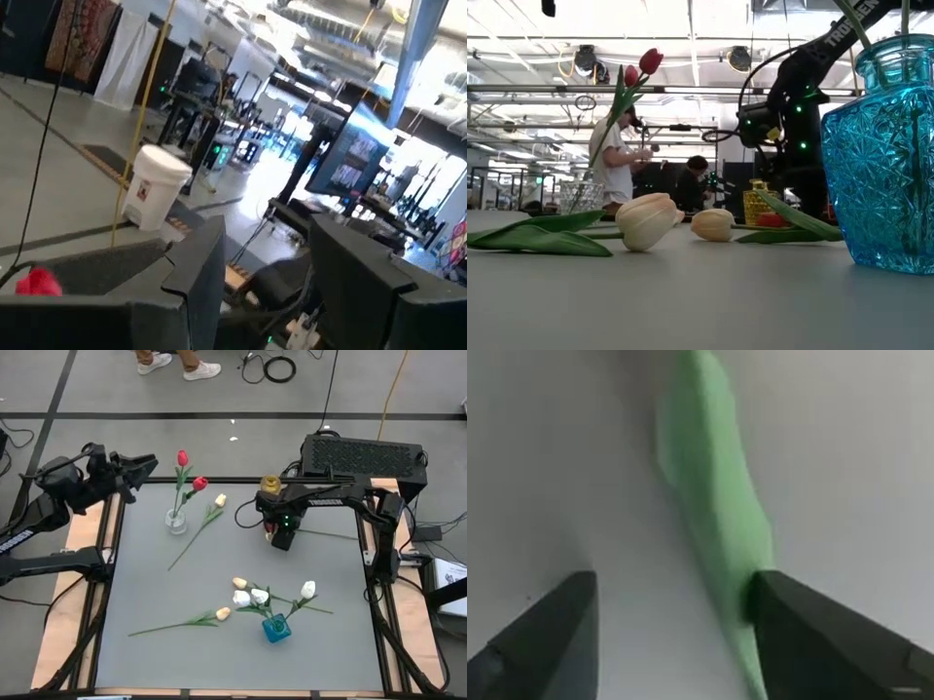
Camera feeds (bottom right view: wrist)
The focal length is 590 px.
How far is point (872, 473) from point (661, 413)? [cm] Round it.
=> 4 centimetres.
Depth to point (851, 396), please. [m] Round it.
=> 0.10 metres.
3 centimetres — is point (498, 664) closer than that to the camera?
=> No.
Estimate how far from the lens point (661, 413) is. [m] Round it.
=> 0.10 metres.
